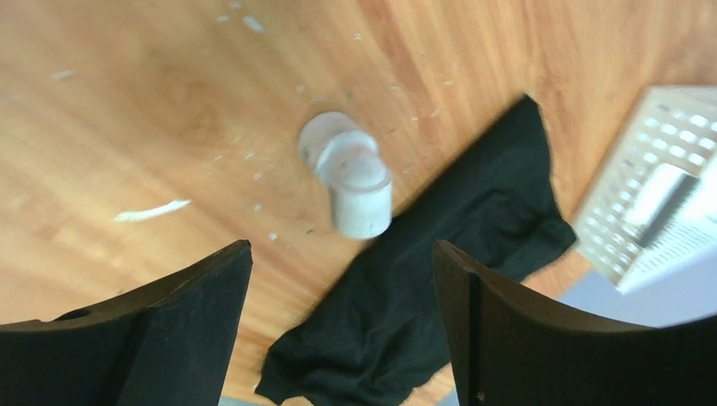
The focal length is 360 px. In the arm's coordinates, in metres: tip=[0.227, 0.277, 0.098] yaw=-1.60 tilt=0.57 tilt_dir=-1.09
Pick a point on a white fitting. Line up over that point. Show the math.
White fitting: pixel (336, 147)
Going straight down, the gripper lands at: (276, 165)
Gap right in the image ≈ 0.026 m
Gap up in the image ≈ 0.017 m
Image right, in the arm's axes = (cos(yaw), sin(yaw)) = (cos(-1.60), sin(-1.60)) = (-0.029, -1.000)
Image up, in the arm's axes = (-sin(yaw), cos(yaw)) = (1.000, -0.029)
Move = gap right × image right + gap up × image up = 0.026 × (-0.029, -1.000) + 0.017 × (1.000, -0.029) = (0.016, -0.026) m
New position = tip + move = (0.227, 0.277) + (0.016, -0.026) = (0.243, 0.251) m
Length of the move = √(0.016² + (-0.026)²) = 0.031 m
Lined up to begin with (within 0.02 m)? 0.031 ≥ 0.02, so no
